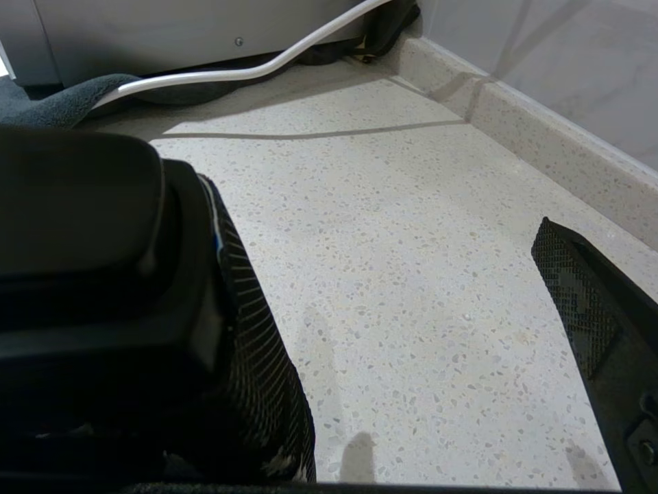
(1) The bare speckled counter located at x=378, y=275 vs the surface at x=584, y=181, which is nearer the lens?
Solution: Checking the bare speckled counter located at x=378, y=275 against the surface at x=584, y=181, the one with less depth is the bare speckled counter located at x=378, y=275.
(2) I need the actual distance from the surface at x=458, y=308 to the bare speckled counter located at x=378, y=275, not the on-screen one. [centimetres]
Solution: The straight-line distance between the surface at x=458, y=308 and the bare speckled counter located at x=378, y=275 is 5.6 centimetres.
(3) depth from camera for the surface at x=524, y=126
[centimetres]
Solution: In this image, the depth of the surface at x=524, y=126 is roughly 39.5 centimetres.
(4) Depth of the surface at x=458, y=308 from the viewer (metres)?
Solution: Seen from the camera, the surface at x=458, y=308 lies at a depth of 0.280 metres.
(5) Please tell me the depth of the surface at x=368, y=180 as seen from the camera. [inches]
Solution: The camera is separated from the surface at x=368, y=180 by 14.2 inches.
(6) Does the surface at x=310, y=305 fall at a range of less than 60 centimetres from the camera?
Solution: Yes.
